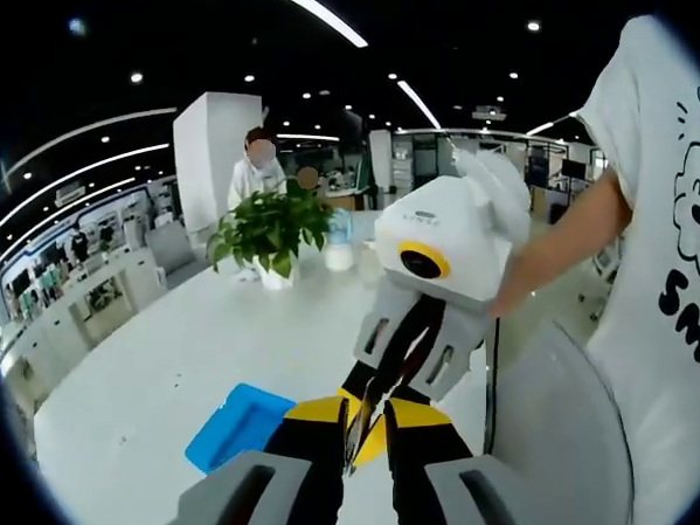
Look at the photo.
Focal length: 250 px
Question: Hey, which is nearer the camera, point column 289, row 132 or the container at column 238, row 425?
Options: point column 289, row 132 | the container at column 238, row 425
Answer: the container at column 238, row 425

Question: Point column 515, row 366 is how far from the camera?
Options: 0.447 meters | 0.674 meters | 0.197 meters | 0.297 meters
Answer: 0.297 meters

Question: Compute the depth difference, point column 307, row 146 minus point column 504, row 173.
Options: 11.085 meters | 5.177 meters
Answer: 5.177 meters

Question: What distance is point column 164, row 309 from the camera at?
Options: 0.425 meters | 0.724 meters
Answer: 0.724 meters

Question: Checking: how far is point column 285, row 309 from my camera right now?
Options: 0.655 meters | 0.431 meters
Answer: 0.655 meters

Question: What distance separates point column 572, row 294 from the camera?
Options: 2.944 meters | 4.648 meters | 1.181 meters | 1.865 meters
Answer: 1.865 meters

